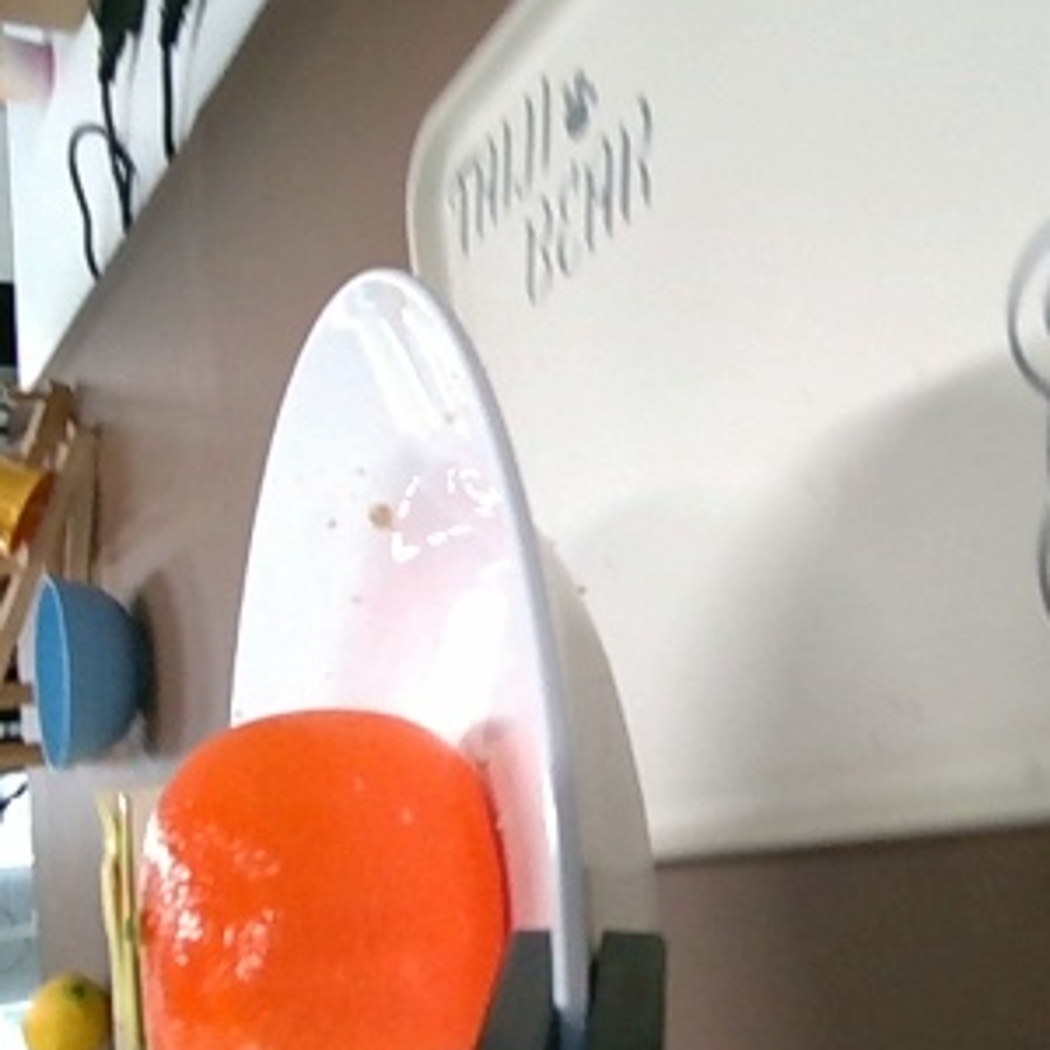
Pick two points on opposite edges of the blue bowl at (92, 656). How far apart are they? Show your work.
Real size ≈ 11.4 cm
Edge pixels: (91, 586), (91, 754)
Size in pixels = 754 − 586 = 168 px
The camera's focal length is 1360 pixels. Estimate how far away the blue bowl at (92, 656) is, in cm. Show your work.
Depth = focal length × real size / size in pixels = 1360 × 11.4 / 168 = 92.3 cm
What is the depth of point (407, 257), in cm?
54.0
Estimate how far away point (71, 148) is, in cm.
103.5
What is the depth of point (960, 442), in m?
0.289
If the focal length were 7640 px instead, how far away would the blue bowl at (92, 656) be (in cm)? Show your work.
Depth = focal length × real size / size in pixels = 7640 × 11.4 / 168 = 518.4 cm
